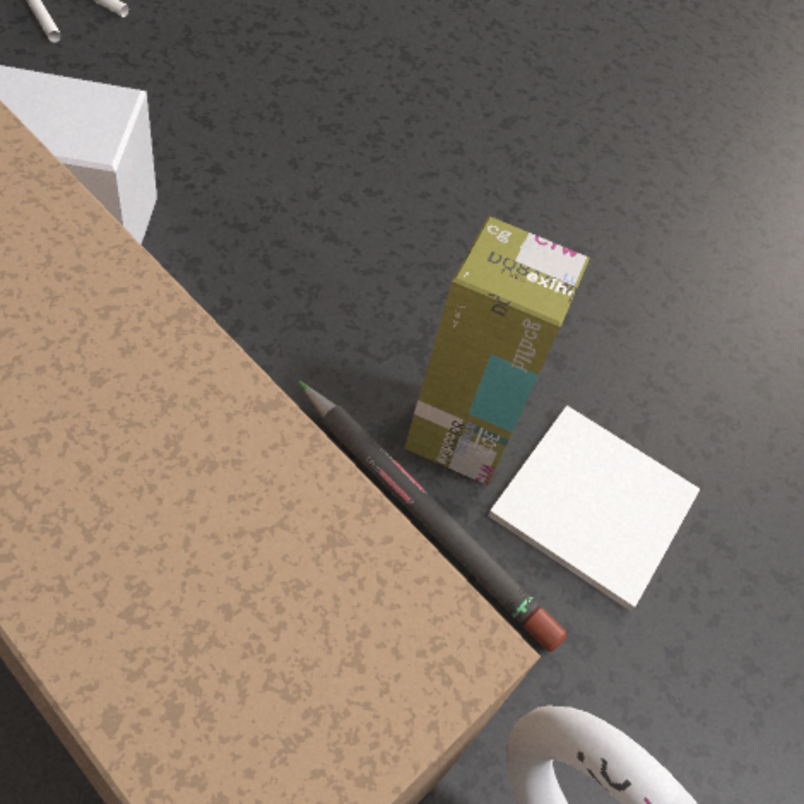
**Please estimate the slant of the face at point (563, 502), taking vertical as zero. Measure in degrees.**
90 deg

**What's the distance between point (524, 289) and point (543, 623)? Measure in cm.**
9.2 cm

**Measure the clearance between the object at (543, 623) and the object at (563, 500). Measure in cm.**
1.1 cm

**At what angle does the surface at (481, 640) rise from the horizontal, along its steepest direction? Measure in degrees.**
0 deg

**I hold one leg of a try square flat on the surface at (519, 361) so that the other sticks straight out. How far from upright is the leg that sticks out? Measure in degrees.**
90 deg

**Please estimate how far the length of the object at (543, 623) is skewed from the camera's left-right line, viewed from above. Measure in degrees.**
47 deg

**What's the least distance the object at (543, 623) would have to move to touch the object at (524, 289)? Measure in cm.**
0.7 cm

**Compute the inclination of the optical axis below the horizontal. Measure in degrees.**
54 deg

